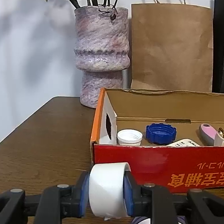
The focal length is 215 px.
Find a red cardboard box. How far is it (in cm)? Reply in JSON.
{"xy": [194, 170], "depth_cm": 23.1}
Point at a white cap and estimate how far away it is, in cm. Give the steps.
Location: (130, 136)
Edges: (117, 137), (142, 137)
Size in the image = 142 − 117 = 25 px
True size ≈ 4.2 cm
Depth = focal length × true size ÷ size in the image = 215 × 4.2 ÷ 25 = 36.1 cm
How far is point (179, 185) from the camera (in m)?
0.242
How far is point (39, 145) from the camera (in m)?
0.359
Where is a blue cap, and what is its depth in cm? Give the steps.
Location: (161, 133)
Edges: (145, 134), (176, 134)
Size in the image = 176 − 145 = 31 px
True size ≈ 5.3 cm
Depth = focal length × true size ÷ size in the image = 215 × 5.3 ÷ 31 = 36.8 cm
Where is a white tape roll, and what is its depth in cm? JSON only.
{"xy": [106, 187], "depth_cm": 12.5}
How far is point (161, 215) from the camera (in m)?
0.073
